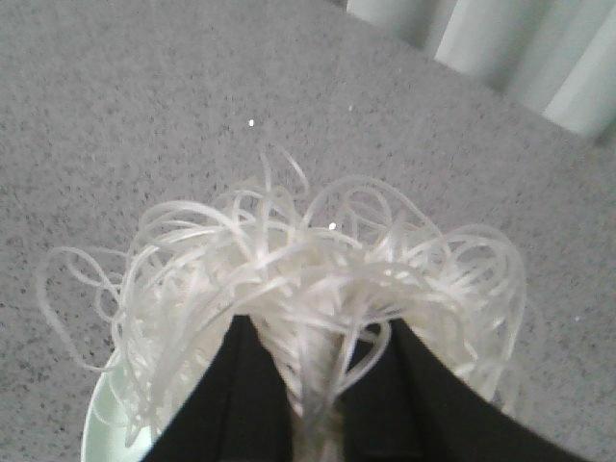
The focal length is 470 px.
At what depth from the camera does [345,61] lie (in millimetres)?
491

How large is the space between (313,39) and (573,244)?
0.322 metres

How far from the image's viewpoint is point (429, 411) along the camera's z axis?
74 mm

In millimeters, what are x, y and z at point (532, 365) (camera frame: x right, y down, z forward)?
(143, 91, 300)

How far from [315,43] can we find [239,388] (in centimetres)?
47.7

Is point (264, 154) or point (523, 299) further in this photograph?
point (264, 154)

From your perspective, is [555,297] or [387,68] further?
[387,68]

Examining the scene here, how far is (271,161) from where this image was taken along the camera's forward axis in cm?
38.5

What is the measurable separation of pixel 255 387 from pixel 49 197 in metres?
0.309

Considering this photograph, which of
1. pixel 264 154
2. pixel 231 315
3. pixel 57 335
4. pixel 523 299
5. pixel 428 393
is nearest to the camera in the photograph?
pixel 428 393

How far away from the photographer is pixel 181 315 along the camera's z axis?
0.136 m

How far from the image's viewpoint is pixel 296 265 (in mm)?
111

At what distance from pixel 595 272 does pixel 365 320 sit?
325mm

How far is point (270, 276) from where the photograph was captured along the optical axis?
0.370ft

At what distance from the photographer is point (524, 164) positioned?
42.2 cm

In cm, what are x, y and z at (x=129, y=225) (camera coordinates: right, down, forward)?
(-12.1, 0.4, 32.8)

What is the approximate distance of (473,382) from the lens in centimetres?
13.2

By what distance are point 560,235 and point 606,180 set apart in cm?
9.5

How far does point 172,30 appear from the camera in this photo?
48.8cm

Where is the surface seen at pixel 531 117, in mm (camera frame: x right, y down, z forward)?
(221, -100, 467)

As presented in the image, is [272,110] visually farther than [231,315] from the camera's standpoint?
Yes

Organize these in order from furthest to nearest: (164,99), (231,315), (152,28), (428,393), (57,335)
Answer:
1. (152,28)
2. (164,99)
3. (57,335)
4. (231,315)
5. (428,393)

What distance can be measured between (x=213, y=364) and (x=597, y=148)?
473mm
